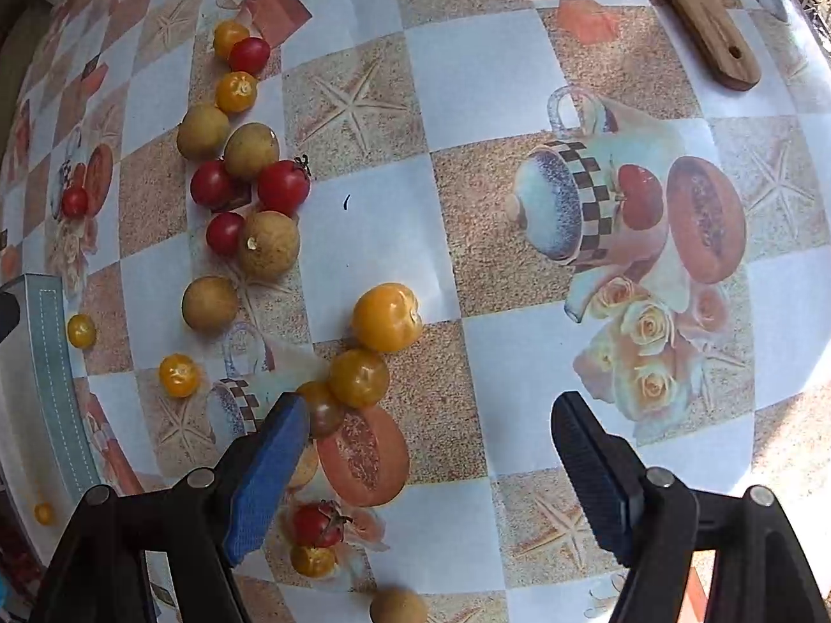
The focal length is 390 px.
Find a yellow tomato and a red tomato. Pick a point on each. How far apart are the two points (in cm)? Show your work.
Yellow tomato: pixel (387, 323), depth: about 13.2 cm
Red tomato: pixel (284, 182), depth: about 14.2 cm
Offset across the image: about 6.8 cm
Depth offset = 14.2 - 13.2 = 1.0 cm
Total distance = sqrt(offset across the image^2 + depth offset^2) = sqrt(6.8^2 + 1.0^2) = 6.9 cm
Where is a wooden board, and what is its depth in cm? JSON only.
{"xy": [713, 37], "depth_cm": 11.7}
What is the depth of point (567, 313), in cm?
14.1
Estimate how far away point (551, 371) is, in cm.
14.3
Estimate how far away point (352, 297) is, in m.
0.16
